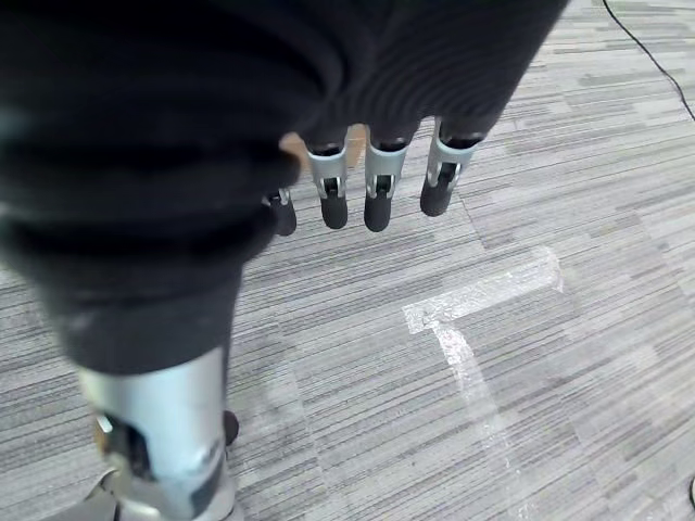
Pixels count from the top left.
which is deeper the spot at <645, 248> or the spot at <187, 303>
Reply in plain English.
That's the spot at <645, 248>.
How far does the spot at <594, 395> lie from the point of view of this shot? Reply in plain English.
Roughly 56.5 cm.
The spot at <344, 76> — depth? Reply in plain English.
That's 6.2 cm.
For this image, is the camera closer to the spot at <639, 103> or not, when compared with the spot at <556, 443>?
nope
